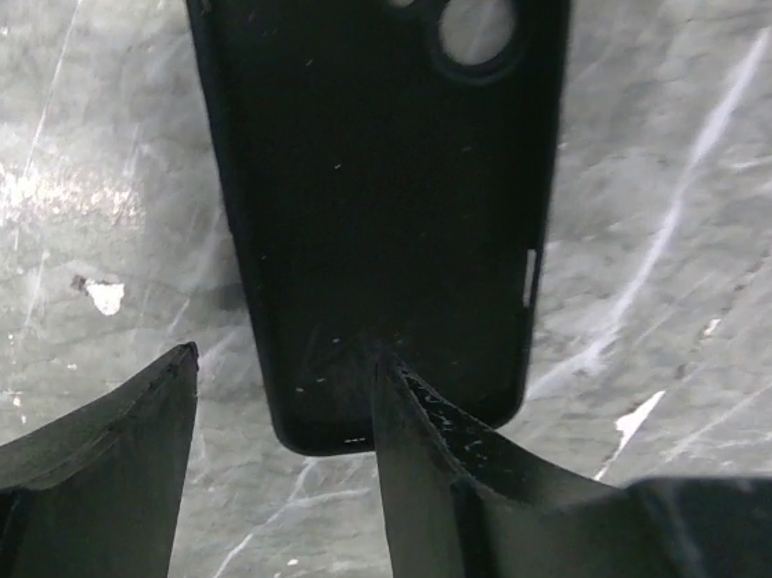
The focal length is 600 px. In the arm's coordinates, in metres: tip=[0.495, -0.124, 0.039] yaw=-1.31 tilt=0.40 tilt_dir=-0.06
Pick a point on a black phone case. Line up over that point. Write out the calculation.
Black phone case: pixel (386, 144)
Where the gripper would land: (279, 318)
Error right in the image ≈ 0.026 m
Error up in the image ≈ 0.049 m
Image right, in the arm's axes = (cos(yaw), sin(yaw)) = (cos(-1.31), sin(-1.31)) = (0.258, -0.966)
Image up, in the arm's axes = (-sin(yaw), cos(yaw)) = (0.966, 0.258)
Move = error right × image right + error up × image up = 0.026 × (0.258, -0.966) + 0.049 × (0.966, 0.258) = (0.054, -0.012) m
New position = tip + move = (0.495, -0.124) + (0.054, -0.012) = (0.549, -0.136) m
Distance to move = √(0.054² + (-0.012)²) = 0.055 m
Lined up to begin with (within 0.02 m)? 0.055 ≥ 0.02, so no
